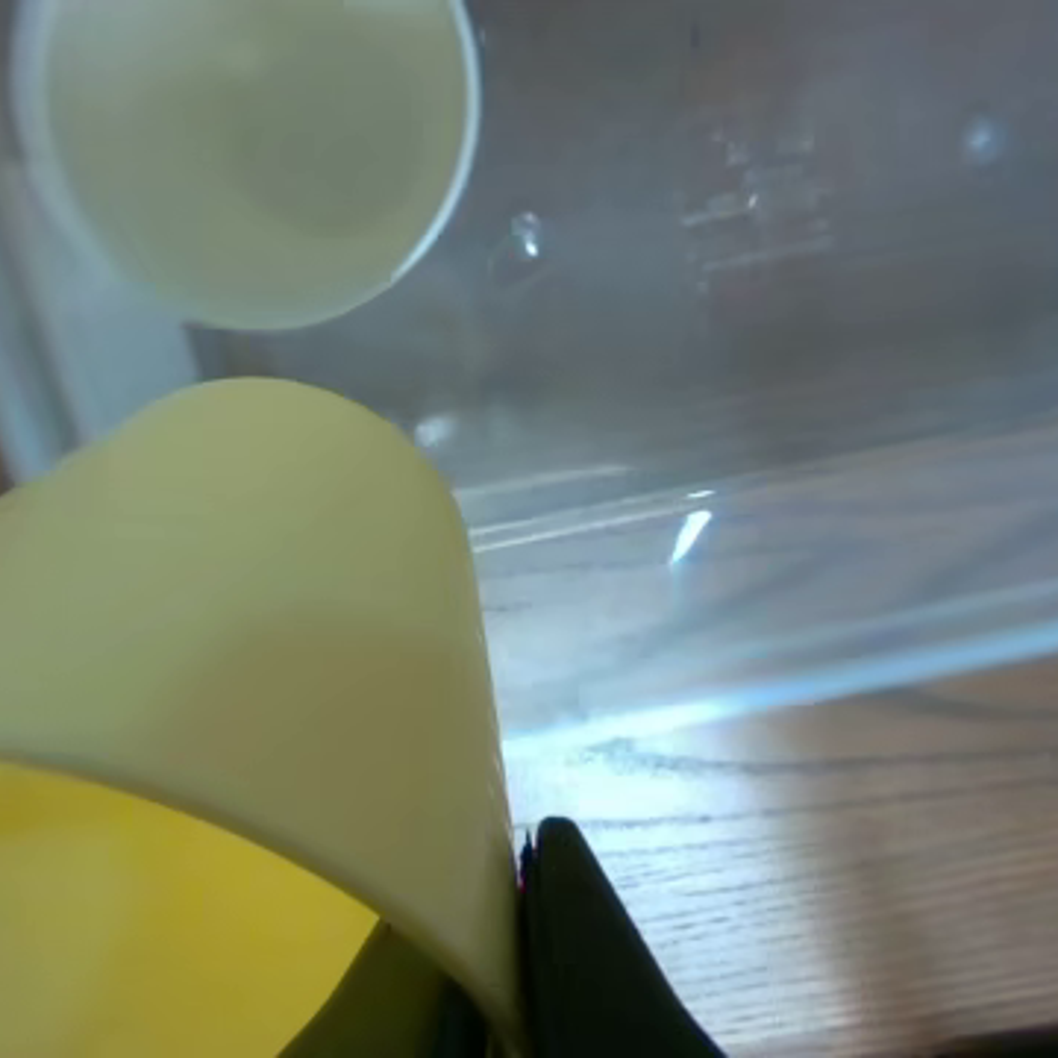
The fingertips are 179 millimetres off the work surface.
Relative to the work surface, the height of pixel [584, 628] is 0 millimetres.
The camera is 259 millimetres above the work surface.
